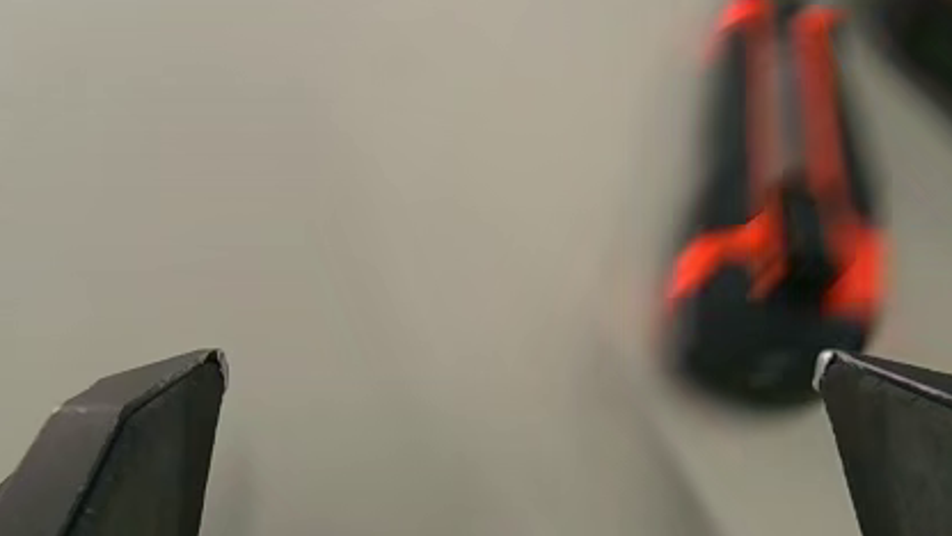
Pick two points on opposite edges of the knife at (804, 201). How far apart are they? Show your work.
Actual size ≈ 3.2 cm
Endpoints: (701, 182), (874, 215)
Size in the image = √((874 - 701)² + (215 - 182)²) = 176 px
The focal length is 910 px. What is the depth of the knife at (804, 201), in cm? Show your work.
Distance from the camera = focal length × actual size / size in the image = 910 × 3.2 / 176 = 16.5 cm
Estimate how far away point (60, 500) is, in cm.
6.7
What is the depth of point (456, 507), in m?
0.134
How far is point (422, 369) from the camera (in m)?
0.150
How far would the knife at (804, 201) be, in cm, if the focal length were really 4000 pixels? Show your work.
Distance from the camera = focal length × actual size / size in the image = 4000 × 3.2 / 176 = 72.7 cm
